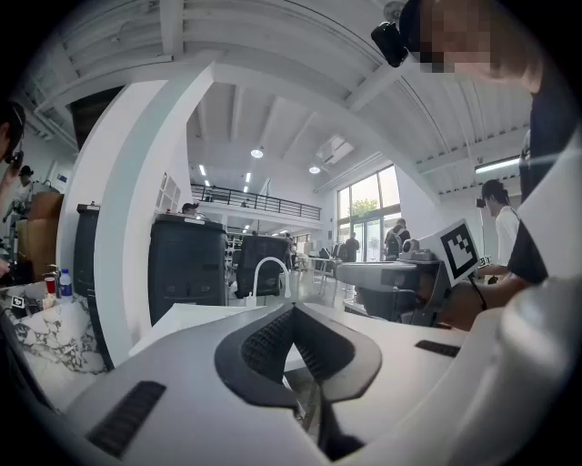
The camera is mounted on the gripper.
What distance separates the surface at (386, 146) from the camera (meters)? 1.43
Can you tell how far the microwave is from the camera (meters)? Microwave not visible
Where in the image can you see a faucet? (255, 283)
